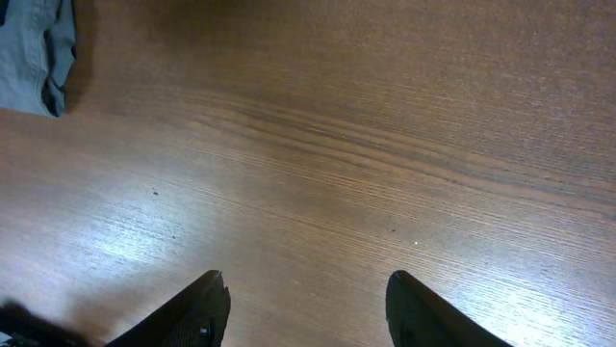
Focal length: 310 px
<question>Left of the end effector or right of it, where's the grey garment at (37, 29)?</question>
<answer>Hmm, left.</answer>
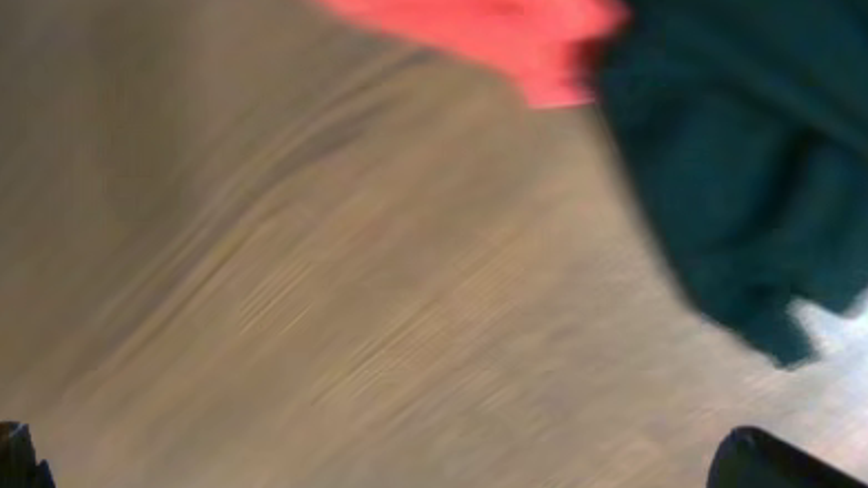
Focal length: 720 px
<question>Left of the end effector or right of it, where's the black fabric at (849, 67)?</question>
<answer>Hmm, right.</answer>
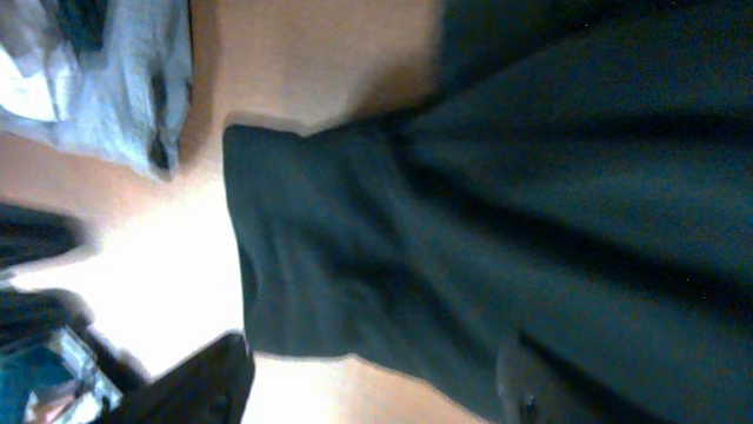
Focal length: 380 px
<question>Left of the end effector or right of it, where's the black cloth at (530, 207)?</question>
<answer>Hmm, right.</answer>
